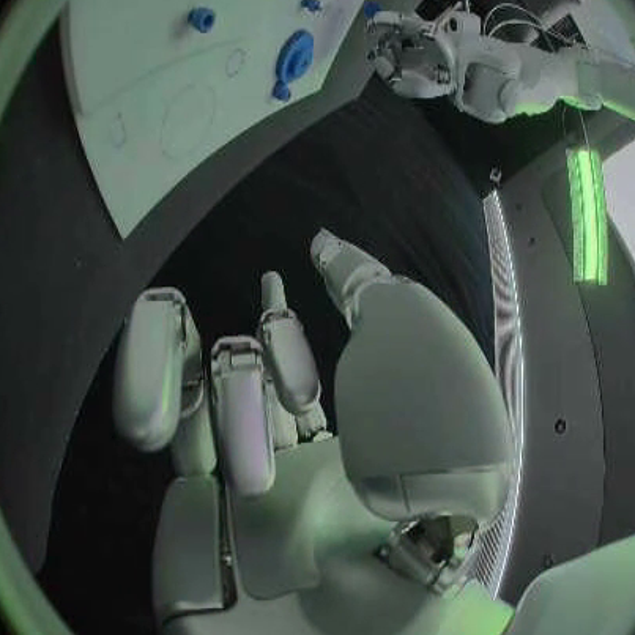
| lens-to-pixel (237,172) distance | 304 mm |
| distance between pixel (490,159) and pixel (424,252) | 2400 mm |
| estimated depth of pixel (490,159) | 1892 mm |
| pixel (424,252) depth value | 924 mm |
| distance camera to pixel (508,177) | 1903 mm |
